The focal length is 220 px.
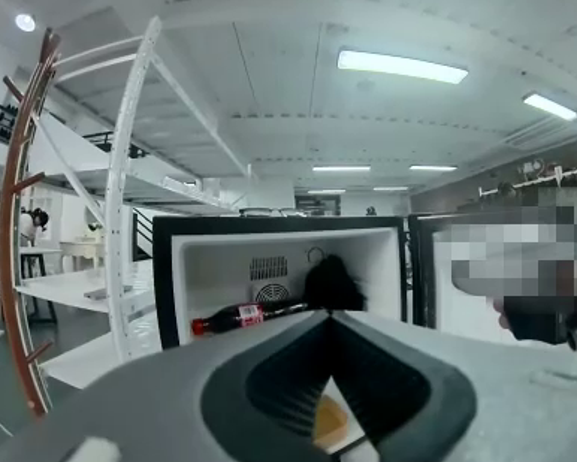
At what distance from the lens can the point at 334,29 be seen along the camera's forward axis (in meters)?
1.403

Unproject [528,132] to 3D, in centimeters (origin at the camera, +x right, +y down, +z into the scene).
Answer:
(412.1, -160.0, 234.4)

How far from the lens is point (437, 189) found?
15.369 ft

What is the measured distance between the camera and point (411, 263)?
0.382 meters

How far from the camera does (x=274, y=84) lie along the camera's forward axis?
227.2 centimetres

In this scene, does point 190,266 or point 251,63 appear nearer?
point 190,266

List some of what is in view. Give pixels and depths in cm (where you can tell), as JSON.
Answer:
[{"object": "dark bag", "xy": [334, 281], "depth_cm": 50.4}, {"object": "container", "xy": [331, 419]}, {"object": "cola bottle", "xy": [238, 320], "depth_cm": 41.2}]

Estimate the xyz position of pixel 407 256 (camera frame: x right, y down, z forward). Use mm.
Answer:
(232, 55, 408)

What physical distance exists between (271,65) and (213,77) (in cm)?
69.0

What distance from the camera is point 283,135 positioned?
3.587 meters

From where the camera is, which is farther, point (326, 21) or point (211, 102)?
point (211, 102)

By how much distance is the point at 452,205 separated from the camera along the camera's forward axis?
425.1 cm

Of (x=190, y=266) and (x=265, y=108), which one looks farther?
(x=265, y=108)

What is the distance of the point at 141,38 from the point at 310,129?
305.8cm

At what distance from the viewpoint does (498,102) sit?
1.972 metres

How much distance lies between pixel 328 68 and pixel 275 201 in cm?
316.3

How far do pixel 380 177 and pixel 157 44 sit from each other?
14.792 feet

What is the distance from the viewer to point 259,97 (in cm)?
256.2
